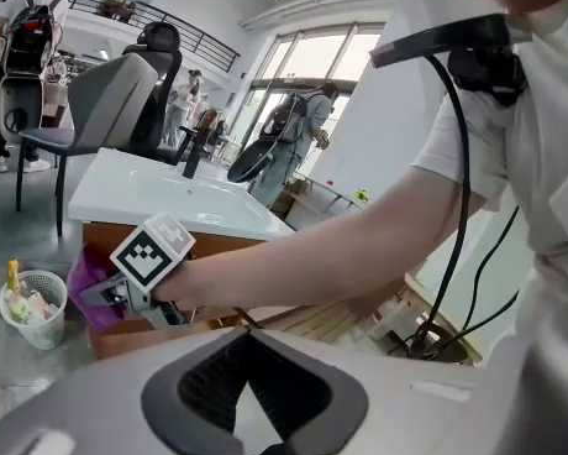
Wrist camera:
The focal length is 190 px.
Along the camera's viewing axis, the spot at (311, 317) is 1515 mm out.
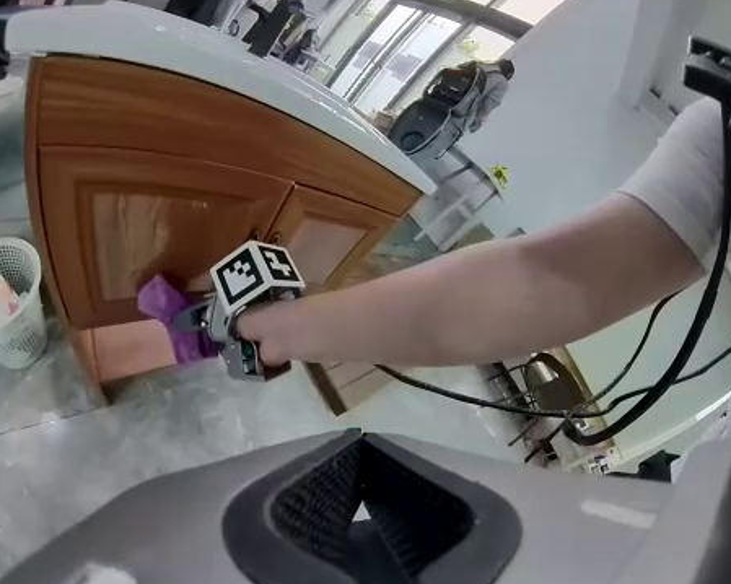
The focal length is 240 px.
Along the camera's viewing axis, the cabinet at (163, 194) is 214 mm out.
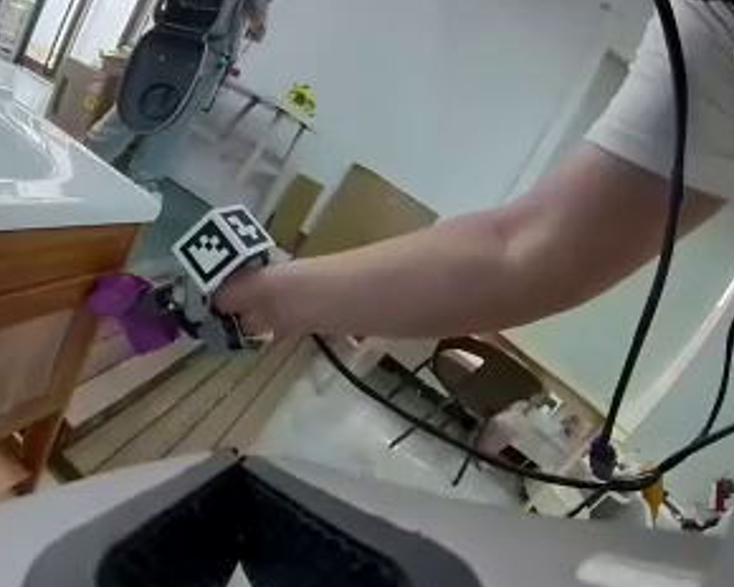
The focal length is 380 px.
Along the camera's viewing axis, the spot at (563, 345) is 2579 mm out.
